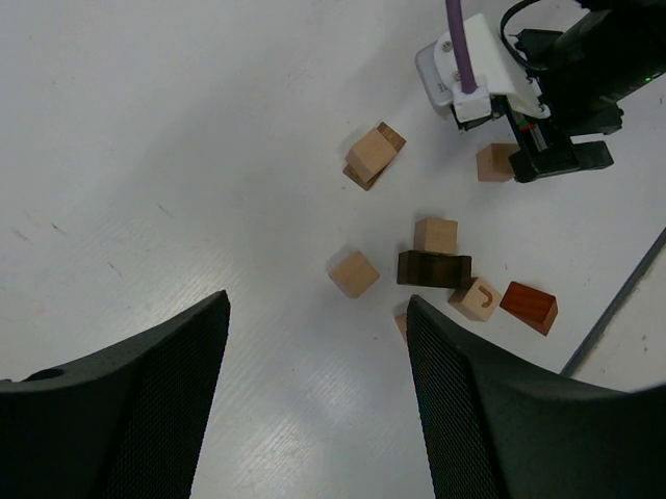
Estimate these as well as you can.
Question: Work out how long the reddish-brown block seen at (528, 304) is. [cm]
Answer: ~5.1cm

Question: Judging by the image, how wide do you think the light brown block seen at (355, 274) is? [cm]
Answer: ~3.3cm

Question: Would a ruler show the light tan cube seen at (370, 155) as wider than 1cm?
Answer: yes

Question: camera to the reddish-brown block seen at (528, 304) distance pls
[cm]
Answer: ~38.4cm

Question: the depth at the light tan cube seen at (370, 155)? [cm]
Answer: ~34.3cm

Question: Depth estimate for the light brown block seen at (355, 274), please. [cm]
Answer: ~34.7cm

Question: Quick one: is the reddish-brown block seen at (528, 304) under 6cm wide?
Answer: yes

